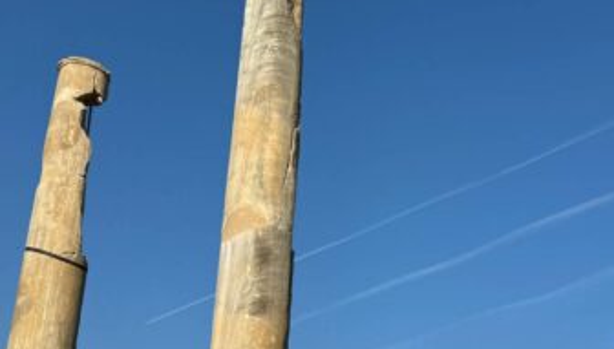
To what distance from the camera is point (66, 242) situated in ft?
41.1

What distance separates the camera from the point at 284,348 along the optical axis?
9.00m

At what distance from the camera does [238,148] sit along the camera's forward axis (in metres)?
9.85

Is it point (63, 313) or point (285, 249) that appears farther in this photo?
point (63, 313)

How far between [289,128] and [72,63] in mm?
4801

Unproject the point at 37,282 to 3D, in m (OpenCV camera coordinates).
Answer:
(-3.23, 1.30, 12.21)

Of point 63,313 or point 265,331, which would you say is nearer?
point 265,331

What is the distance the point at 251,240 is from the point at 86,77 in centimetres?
522

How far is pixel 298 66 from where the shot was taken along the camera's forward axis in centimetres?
1039

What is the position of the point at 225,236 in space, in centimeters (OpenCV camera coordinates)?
(-76, 59, 949)

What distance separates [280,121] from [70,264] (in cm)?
402

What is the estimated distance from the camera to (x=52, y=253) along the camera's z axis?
12381 millimetres

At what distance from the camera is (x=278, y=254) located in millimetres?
9286

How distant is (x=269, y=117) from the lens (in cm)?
988

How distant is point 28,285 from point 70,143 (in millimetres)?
1979

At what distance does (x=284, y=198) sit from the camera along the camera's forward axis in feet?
31.4

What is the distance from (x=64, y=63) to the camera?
1369 cm

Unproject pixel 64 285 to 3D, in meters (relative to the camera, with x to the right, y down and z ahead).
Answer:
(-2.92, 1.36, 12.29)

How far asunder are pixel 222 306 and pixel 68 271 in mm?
3894

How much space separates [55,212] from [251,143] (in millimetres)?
3910
